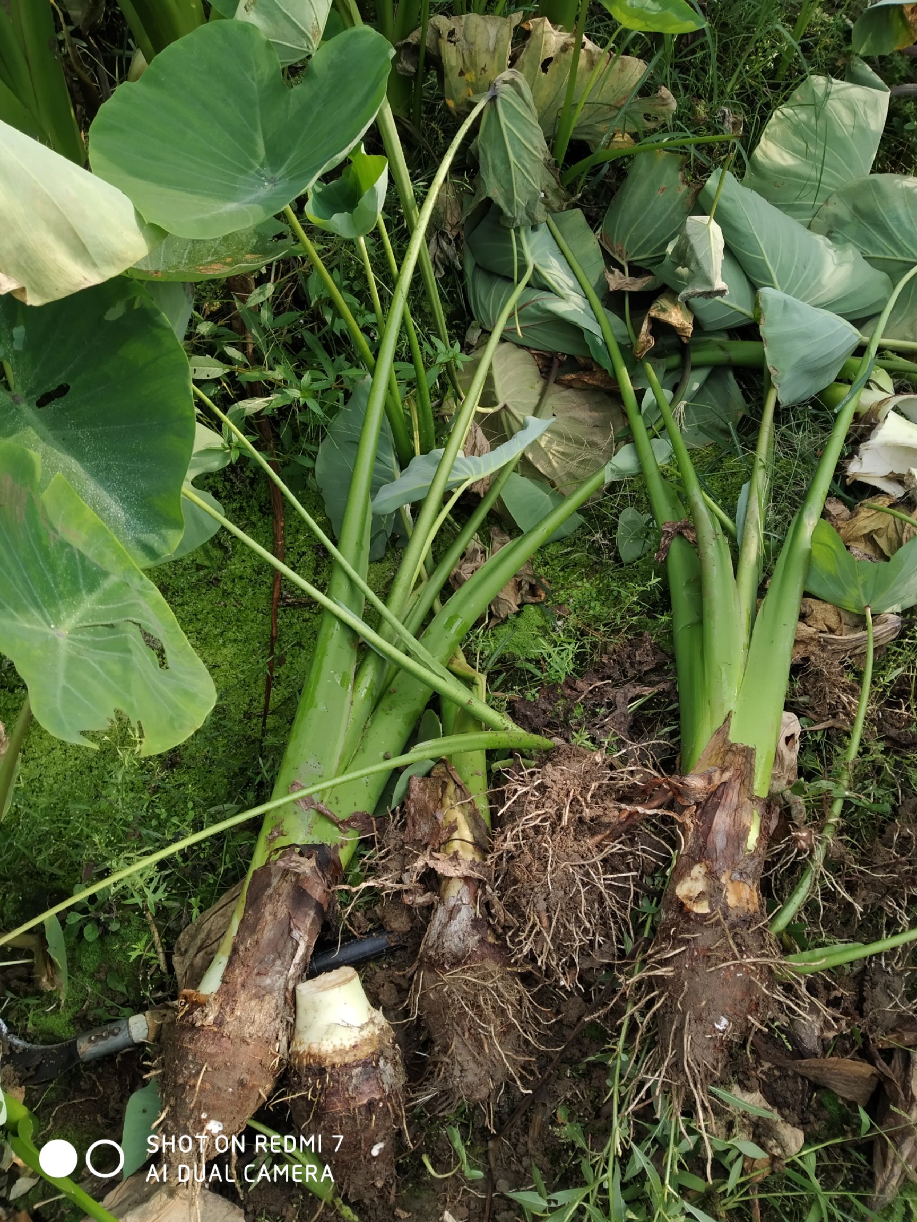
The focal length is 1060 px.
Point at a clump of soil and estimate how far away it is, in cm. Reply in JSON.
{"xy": [572, 862], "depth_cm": 83.2}
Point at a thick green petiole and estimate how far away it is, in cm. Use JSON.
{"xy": [680, 549], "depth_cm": 92.7}
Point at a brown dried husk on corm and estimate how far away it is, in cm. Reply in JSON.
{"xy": [714, 919], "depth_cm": 80.5}
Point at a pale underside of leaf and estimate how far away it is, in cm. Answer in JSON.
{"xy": [794, 254], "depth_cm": 97.9}
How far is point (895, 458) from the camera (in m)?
0.976
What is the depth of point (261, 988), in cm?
79.2
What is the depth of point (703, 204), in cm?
100.2
